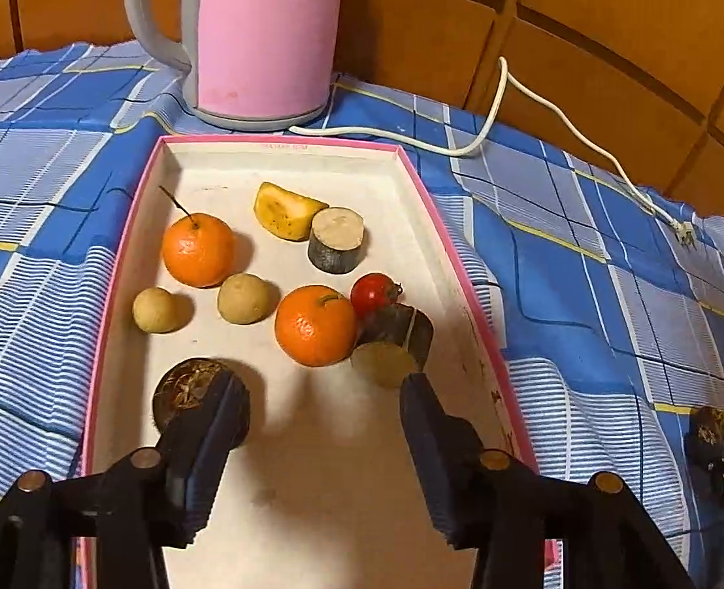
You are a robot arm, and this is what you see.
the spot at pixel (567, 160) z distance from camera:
18in
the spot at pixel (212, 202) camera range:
10in
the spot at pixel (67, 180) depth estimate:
10in
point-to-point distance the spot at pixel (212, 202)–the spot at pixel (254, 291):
4in
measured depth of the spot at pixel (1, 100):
12in
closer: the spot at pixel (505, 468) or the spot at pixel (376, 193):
The spot at pixel (505, 468)
